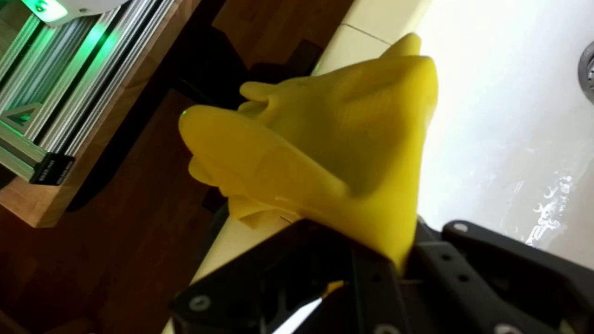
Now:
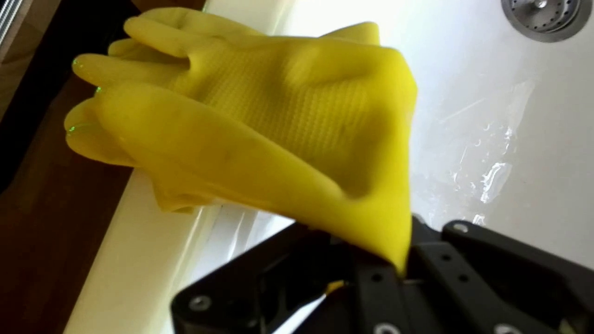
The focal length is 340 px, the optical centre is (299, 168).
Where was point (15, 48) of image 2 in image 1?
[136, 76]
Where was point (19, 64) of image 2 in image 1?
[136, 88]
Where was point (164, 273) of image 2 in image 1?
hidden
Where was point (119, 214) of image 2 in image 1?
[220, 241]
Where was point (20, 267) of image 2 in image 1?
[83, 245]
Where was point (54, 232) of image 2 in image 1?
[116, 218]
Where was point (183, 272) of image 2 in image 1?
hidden
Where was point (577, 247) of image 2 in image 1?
out of view
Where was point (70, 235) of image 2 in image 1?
[129, 223]
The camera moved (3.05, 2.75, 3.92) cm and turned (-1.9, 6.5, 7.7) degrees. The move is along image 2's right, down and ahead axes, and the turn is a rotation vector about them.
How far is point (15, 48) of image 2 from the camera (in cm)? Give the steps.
Same point in image 1: (136, 76)
Lens distortion: small
Without the rotation = (136, 76) rotated by (1.9, -6.5, -7.7) degrees = (71, 84)
Shift in x = 71 - 15 = 56 px
Pixels from centre = 71 - 299 = -228 px
Depth = (focal length * move right - pixels from centre * move ahead) / shift = (340 * 3.05 - (-228) * 3.92) / 56 = (1037 - (-893.76)) / 56 = 1930.76 / 56 = 34.5 cm
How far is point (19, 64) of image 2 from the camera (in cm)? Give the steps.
Same point in image 1: (136, 88)
Lens distortion: small
Without the rotation = (136, 88) rotated by (1.9, -6.5, -7.7) degrees = (73, 97)
Shift in x = 73 - 19 = 54 px
Pixels from centre = 73 - 299 = -226 px
Depth = (focal length * move right - pixels from centre * move ahead) / shift = (340 * 3.05 - (-226) * 3.92) / 54 = (1037 - (-885.92)) / 54 = 1922.92 / 54 = 35.6 cm
